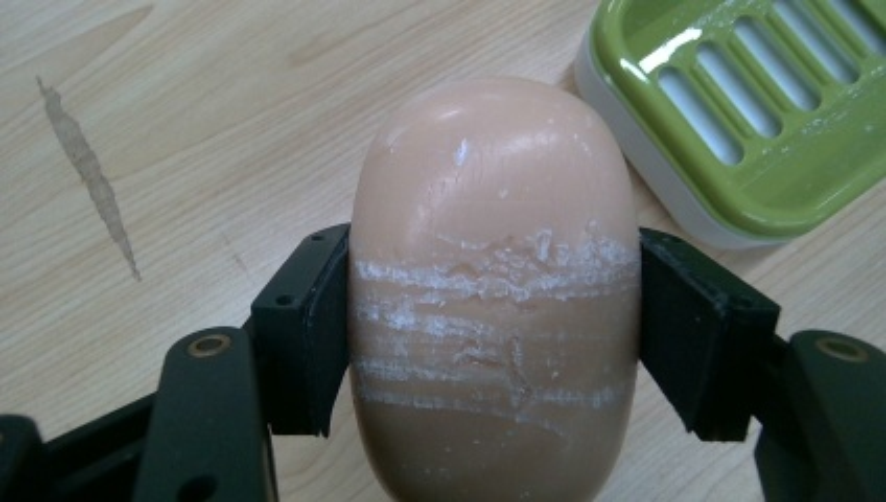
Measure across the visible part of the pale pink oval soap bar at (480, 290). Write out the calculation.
True span ≈ 5.1 cm
Edge pixels: (350, 290), (638, 290)
Apparent span = 638 - 350 = 288 px
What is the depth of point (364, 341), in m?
0.078
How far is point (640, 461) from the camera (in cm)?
15.4
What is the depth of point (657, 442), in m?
0.155
